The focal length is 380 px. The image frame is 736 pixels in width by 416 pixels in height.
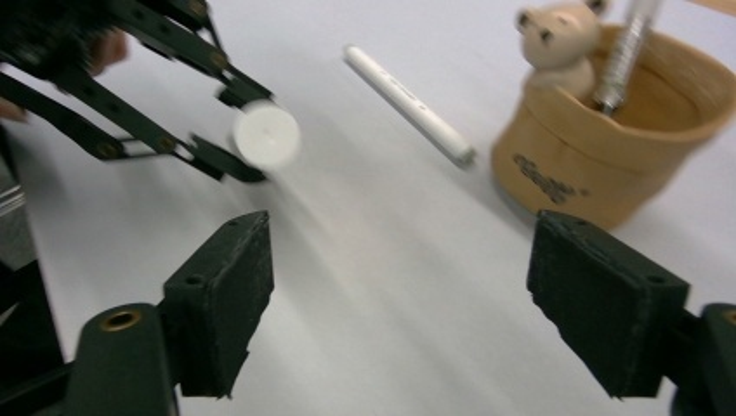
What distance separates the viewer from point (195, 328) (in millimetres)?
66

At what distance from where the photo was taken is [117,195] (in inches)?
9.64

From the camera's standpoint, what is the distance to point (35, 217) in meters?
0.24

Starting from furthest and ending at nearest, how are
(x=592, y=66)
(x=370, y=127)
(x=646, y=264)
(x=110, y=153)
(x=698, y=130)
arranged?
(x=370, y=127) → (x=592, y=66) → (x=110, y=153) → (x=698, y=130) → (x=646, y=264)

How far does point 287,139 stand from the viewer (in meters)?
0.18

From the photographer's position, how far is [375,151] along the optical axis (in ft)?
0.81

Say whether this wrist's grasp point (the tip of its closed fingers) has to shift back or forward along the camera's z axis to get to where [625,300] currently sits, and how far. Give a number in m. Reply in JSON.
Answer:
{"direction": "back", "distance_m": 0.046}

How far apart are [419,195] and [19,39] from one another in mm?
189

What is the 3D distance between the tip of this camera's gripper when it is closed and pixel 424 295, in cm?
8.8

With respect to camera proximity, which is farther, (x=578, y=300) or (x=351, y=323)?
(x=351, y=323)

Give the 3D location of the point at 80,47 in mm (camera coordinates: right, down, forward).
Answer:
(-118, -66, 154)

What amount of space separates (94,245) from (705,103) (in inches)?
12.56

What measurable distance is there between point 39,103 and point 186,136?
4.93 inches

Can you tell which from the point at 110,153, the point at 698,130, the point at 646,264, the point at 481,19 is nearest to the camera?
the point at 646,264

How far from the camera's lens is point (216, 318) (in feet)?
0.22

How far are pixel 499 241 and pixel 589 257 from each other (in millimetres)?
132

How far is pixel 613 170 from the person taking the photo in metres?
0.15

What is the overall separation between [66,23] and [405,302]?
0.607ft

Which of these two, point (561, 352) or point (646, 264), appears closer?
point (646, 264)

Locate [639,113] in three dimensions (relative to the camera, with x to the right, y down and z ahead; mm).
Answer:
(135, -47, 186)

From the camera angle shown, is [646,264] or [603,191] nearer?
[646,264]

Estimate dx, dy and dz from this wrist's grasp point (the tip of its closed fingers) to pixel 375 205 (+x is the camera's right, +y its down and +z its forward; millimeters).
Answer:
(-4, -8, 111)

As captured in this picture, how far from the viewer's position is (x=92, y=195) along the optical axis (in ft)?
0.81

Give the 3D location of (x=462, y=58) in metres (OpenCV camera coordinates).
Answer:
(0.075, -0.118, 0.297)

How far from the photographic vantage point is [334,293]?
19.4 centimetres

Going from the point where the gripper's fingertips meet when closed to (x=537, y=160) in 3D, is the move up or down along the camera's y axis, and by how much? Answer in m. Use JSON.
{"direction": "up", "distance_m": 0.029}

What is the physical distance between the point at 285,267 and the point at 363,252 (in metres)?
0.04
